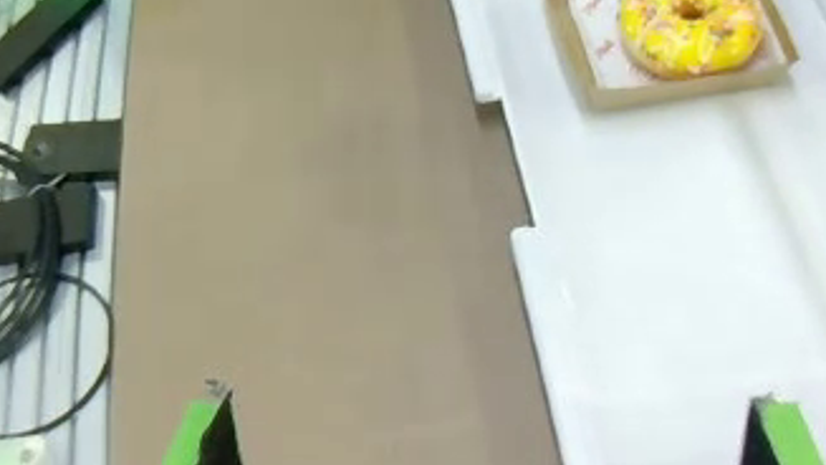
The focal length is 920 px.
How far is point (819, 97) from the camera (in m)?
0.562
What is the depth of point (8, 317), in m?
0.692
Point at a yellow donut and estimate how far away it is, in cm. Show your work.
Position in the image: (688, 26)
Edge pixels: (620, 21), (761, 21)
Size in the image = 761 - 620 = 141 px
Real size ≈ 9.3 cm
Depth = focal length × real size / size in the image = 920 × 9.3 / 141 = 60.7 cm
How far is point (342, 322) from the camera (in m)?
0.512
